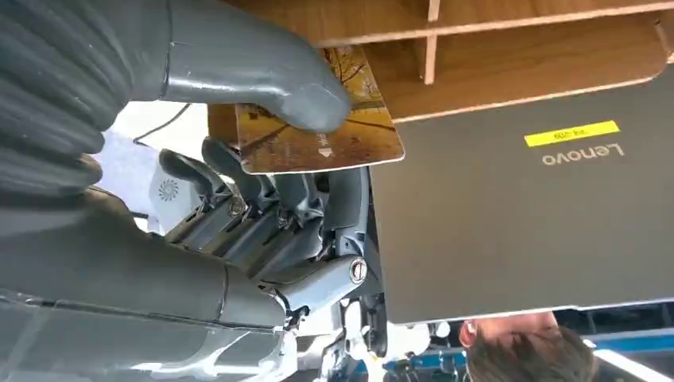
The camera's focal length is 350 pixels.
**If you measured straight from the surface at (525, 261) to the surface at (629, 212) with a ruler, what would you get?**
8.4 centimetres.

**For my depth test, please say which of the surface at (176, 194) and the surface at (624, 181) is the farther object.**
The surface at (176, 194).

**what's the real distance the surface at (624, 181) to the surface at (176, 194)**
143.5 centimetres.

**Could you estimate how far the surface at (525, 261) is from the camera?**
25.2 centimetres.

